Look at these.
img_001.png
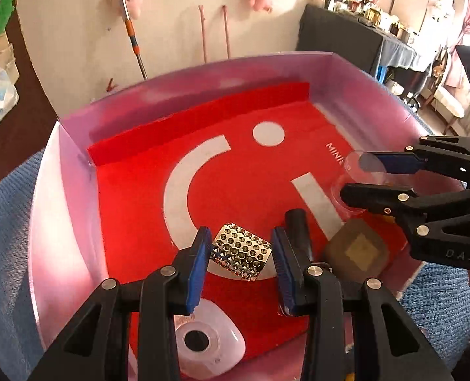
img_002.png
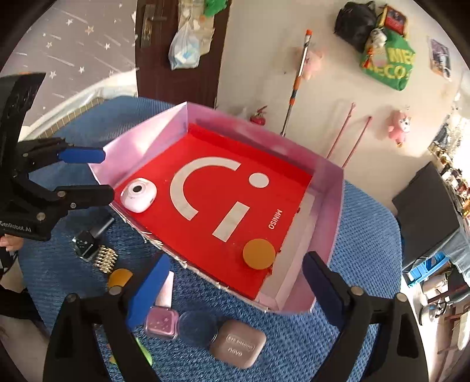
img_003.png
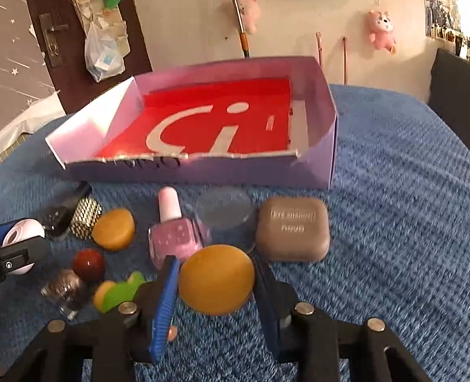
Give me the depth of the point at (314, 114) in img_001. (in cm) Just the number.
21.1
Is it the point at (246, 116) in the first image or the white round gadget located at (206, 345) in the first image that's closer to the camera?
white round gadget located at (206, 345) in the first image
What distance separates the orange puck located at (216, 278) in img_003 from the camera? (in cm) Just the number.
10.1
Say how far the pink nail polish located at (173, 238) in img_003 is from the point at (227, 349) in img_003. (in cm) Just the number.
8.0
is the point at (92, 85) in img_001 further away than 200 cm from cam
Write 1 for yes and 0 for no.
0
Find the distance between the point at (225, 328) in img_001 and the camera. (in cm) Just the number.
9.3
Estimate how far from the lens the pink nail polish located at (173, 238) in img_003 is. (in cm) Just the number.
15.9
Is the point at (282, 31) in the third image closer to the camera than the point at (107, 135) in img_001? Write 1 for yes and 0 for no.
0
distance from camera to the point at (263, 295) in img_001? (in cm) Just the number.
12.4
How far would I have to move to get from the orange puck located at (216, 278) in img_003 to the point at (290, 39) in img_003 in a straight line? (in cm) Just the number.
141.6
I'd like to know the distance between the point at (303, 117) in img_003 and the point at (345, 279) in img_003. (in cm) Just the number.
22.6
